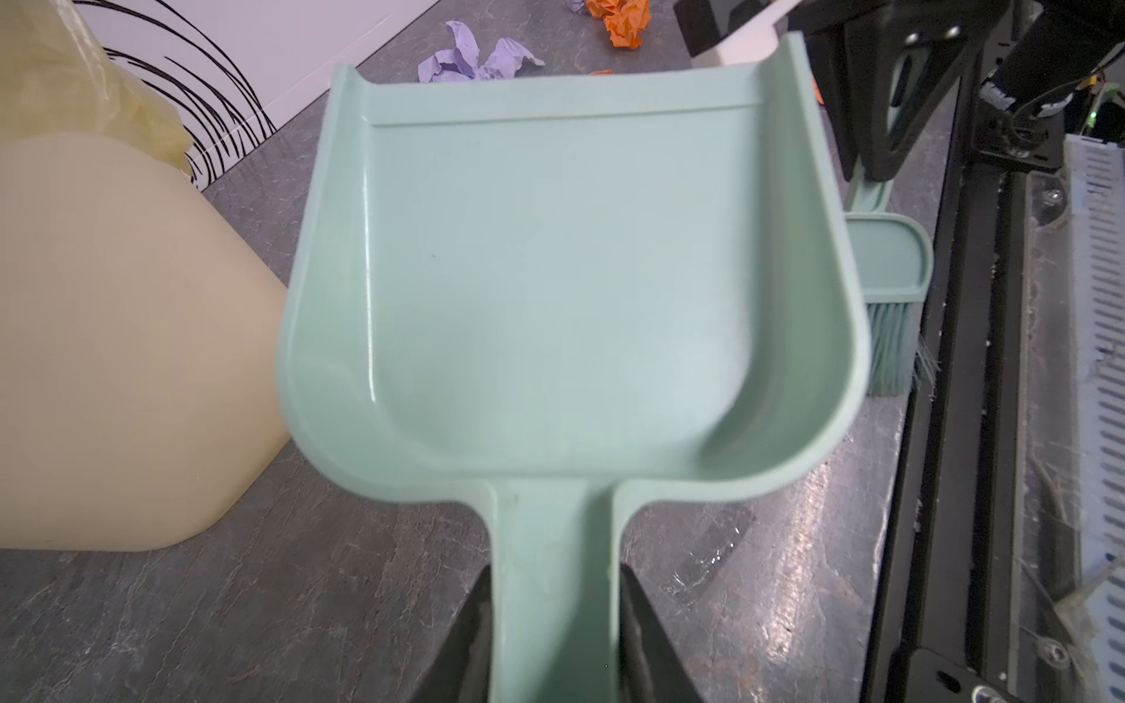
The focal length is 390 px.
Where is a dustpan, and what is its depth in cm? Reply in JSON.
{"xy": [565, 273], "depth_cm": 12.1}
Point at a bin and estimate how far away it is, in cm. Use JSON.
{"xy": [122, 335], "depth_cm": 17.9}
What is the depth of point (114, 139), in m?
0.162
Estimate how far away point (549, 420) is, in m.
0.115
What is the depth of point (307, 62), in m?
0.535
